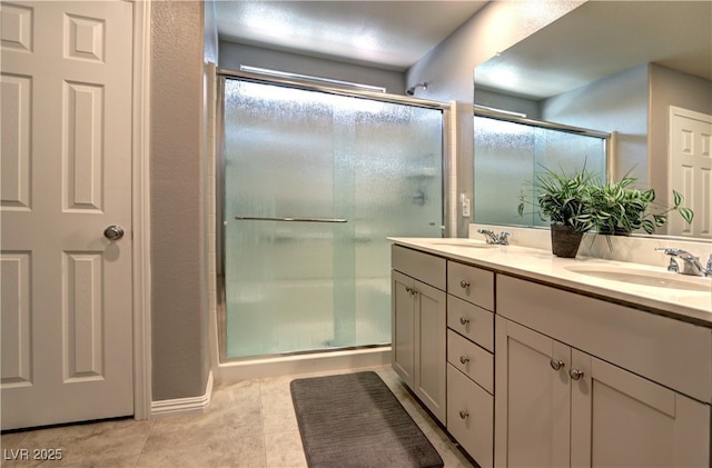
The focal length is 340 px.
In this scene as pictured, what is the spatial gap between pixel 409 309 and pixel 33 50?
81.3 inches

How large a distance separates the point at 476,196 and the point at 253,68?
2.04m

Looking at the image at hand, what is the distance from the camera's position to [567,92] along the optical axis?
5.25 ft

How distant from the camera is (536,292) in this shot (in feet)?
3.27

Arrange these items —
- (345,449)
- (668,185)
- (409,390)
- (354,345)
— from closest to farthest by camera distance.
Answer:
1. (668,185)
2. (345,449)
3. (409,390)
4. (354,345)

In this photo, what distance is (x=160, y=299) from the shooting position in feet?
5.29

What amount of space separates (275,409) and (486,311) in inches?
46.3

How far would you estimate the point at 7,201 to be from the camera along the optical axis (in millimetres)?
1462

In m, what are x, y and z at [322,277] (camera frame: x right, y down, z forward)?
(-0.22, 0.29, 2.25)

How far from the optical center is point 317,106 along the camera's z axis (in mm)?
2182

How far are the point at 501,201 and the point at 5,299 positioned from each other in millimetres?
2540

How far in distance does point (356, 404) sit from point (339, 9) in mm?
2388

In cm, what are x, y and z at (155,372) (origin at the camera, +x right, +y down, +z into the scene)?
(-96, 66, 162)

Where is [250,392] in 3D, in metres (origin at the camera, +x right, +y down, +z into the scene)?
(-0.58, 0.88, 1.88)

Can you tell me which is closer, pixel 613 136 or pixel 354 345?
pixel 613 136

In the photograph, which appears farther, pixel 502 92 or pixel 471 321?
pixel 502 92

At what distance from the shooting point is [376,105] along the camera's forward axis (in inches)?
91.9

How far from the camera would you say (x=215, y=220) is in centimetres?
196

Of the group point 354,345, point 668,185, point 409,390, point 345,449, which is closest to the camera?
point 668,185

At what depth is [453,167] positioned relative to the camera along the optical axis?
2.44 m

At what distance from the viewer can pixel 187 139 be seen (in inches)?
63.8

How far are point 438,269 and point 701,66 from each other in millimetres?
1119

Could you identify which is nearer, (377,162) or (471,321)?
(471,321)
